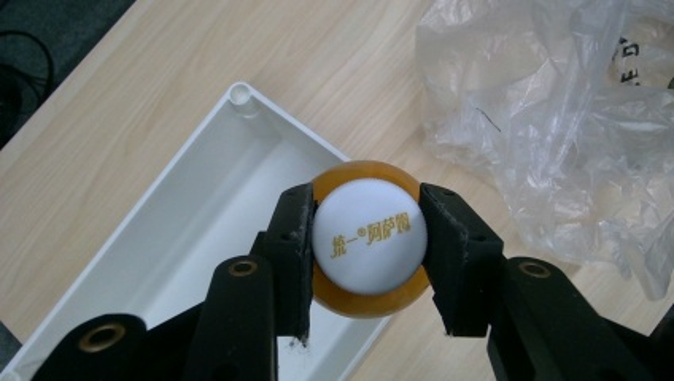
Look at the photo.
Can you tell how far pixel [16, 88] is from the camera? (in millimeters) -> 1156 millimeters
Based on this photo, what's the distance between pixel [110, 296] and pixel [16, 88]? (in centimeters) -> 130.4 centimeters
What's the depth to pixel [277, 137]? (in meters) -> 0.338 meters
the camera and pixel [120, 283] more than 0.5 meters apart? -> no
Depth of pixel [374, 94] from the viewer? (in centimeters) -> 34.4 centimeters
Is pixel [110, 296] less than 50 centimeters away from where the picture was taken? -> yes
